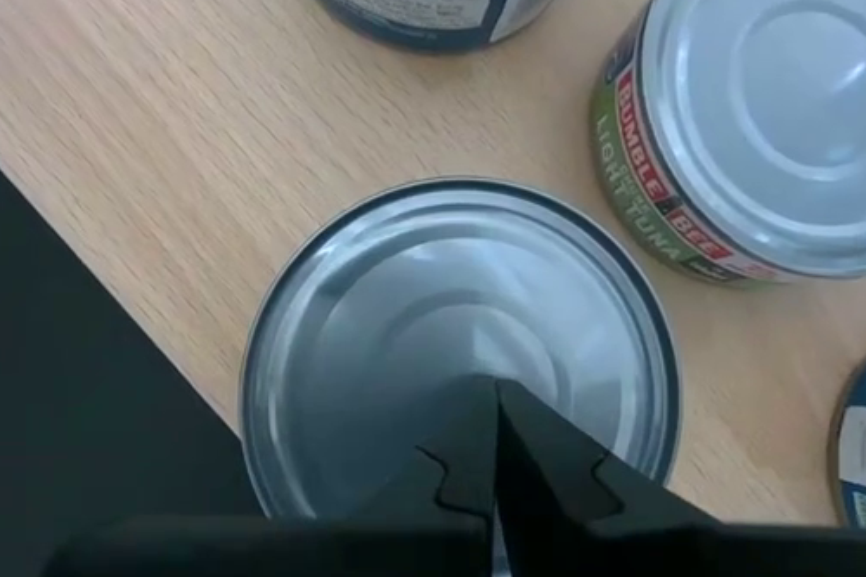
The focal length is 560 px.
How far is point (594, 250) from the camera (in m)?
0.101
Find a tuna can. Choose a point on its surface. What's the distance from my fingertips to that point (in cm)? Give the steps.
Where the fingertips would meet: pixel (496, 398), depth ≈ 10.9 cm
Tuna can: pixel (463, 281), depth ≈ 9.9 cm
Ahead = object depth - fingertip depth = 9.9 - 10.9 = -1.0 cm
Right of the fingertips ≈ -0.7 cm
Down from the fingertips ≈ -2.2 cm
Straight-line distance = sqrt(ahead^2 + right^2 + down^2) = sqrt((-1.0)^2 + (-0.7)^2 + (-2.2)^2) = 2.5 cm
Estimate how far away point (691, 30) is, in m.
0.107
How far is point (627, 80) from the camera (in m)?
0.113
